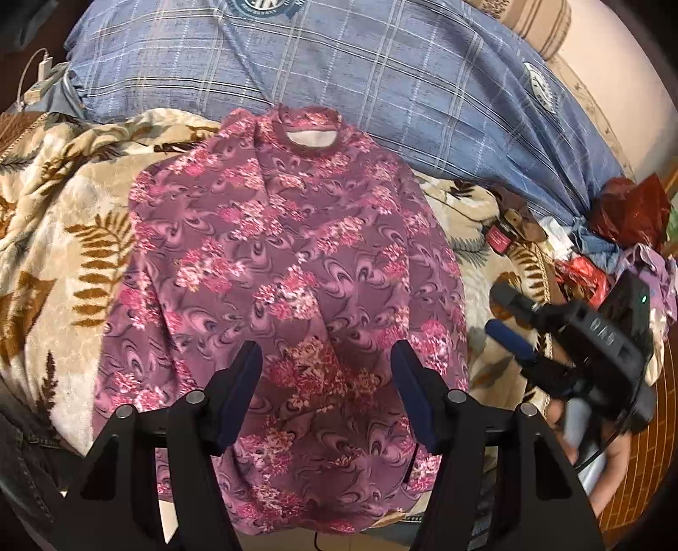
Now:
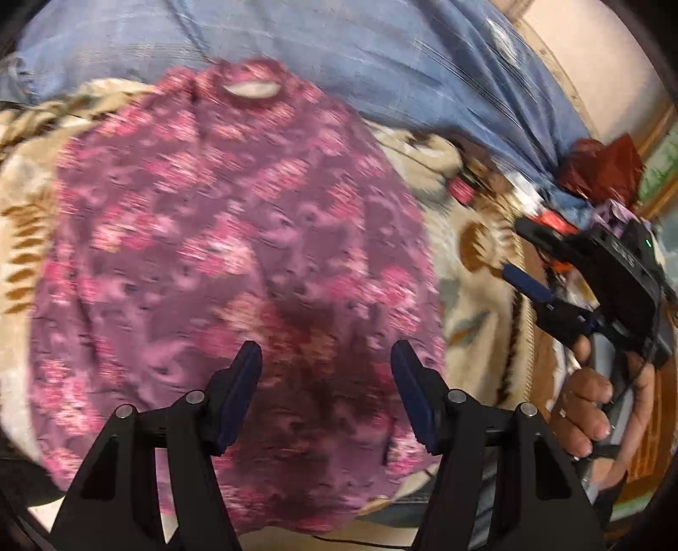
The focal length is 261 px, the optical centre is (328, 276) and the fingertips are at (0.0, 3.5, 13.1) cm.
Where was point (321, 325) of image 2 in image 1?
[368, 366]
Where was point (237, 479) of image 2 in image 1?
[285, 484]
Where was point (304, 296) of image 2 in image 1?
[357, 341]
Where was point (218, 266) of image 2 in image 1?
[286, 310]
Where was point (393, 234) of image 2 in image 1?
[433, 290]
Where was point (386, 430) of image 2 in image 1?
[411, 453]
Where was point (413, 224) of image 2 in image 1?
[450, 280]
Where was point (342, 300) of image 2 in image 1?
[387, 347]
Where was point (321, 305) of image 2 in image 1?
[371, 350]
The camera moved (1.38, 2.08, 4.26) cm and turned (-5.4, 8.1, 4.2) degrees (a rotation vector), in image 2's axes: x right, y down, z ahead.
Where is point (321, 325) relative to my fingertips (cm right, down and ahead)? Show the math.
In image 1: (368, 366)
Lens distortion: too large to triangulate
Depth by eye: about 18.4 cm
Right of the camera = (x - centre x) * depth / focal length = (321 - 328) * 18.4 / 261 = -0.5 cm
Down from the camera = (y - centre y) * depth / focal length = (325 - 276) * 18.4 / 261 = 3.5 cm
Offset = (right, down, depth) - fingertips = (-0.5, 3.5, 18.4) - (0.0, 3.5, 13.1) = (-0.5, 0.0, 5.3) cm
Between the fingers? no
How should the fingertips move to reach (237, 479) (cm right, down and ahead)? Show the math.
In image 1: (285, 484)
Lens distortion: too large to triangulate
Depth by eye: about 12.4 cm
Right of the camera: about -5.9 cm
Down from the camera: about 13.2 cm
Offset = (right, down, depth) - fingertips = (-5.9, 13.2, 12.4) - (0.0, 3.5, 13.1) = (-5.9, 9.7, -0.7) cm
Between the fingers? no
